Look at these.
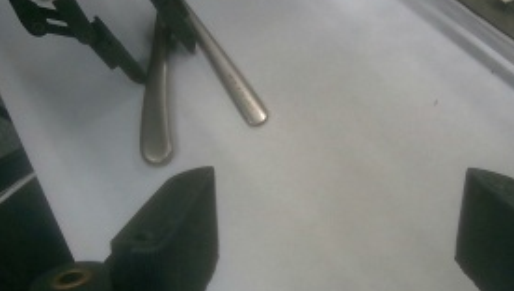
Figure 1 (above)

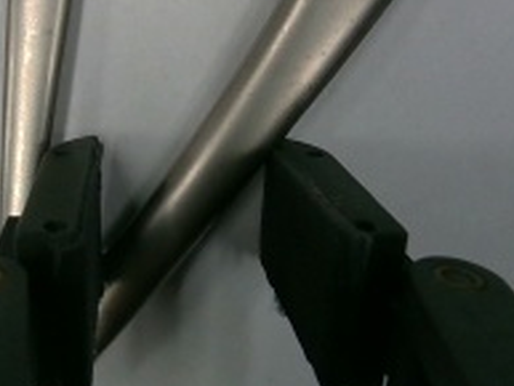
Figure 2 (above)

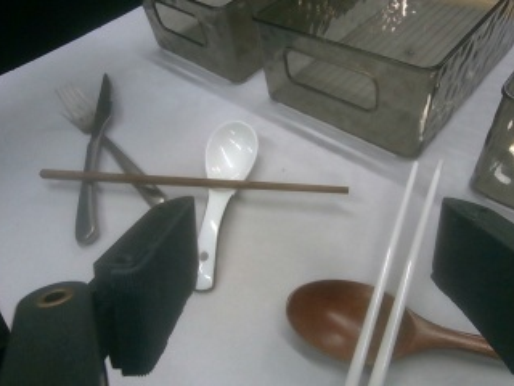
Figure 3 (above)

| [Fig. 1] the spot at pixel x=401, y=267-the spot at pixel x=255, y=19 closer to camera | The spot at pixel x=401, y=267. |
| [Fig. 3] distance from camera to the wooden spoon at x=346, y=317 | 18 centimeters. |
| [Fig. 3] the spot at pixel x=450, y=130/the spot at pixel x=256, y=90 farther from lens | The spot at pixel x=256, y=90. |
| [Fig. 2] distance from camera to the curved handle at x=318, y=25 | 10 centimeters. |
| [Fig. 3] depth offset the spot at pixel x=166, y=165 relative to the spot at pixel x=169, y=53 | -12 centimeters. |
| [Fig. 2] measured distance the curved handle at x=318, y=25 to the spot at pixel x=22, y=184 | 6 centimeters. |
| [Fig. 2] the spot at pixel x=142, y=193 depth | 11 centimeters. |
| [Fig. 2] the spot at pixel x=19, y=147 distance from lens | 10 centimeters. |
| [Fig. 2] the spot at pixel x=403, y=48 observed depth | 11 centimeters. |
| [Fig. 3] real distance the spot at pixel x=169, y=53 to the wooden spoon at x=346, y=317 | 36 centimeters. |
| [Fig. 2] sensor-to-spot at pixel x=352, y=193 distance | 8 centimeters. |
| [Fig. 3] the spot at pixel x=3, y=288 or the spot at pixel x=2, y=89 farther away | The spot at pixel x=2, y=89. |
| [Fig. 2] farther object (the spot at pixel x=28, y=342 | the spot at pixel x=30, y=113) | The spot at pixel x=30, y=113. |
